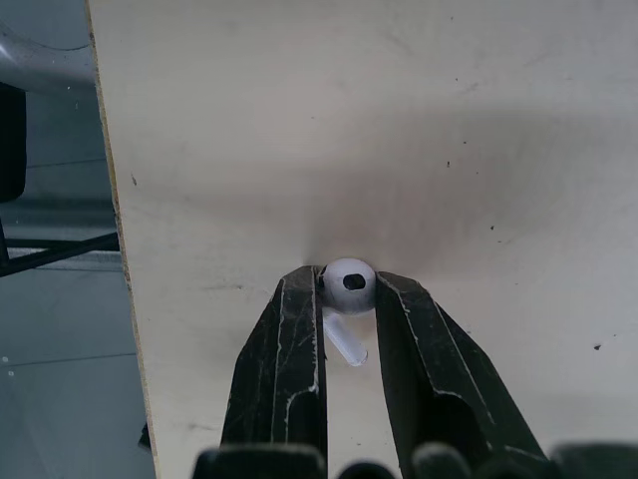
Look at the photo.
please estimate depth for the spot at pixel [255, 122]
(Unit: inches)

3.3 inches

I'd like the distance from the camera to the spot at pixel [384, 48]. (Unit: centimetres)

7.9 centimetres

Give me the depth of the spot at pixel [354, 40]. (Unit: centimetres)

7.8 centimetres

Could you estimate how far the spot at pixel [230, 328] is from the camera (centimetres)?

10.1 centimetres

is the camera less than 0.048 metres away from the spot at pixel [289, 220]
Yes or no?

no

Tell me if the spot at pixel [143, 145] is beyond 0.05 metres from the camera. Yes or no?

yes

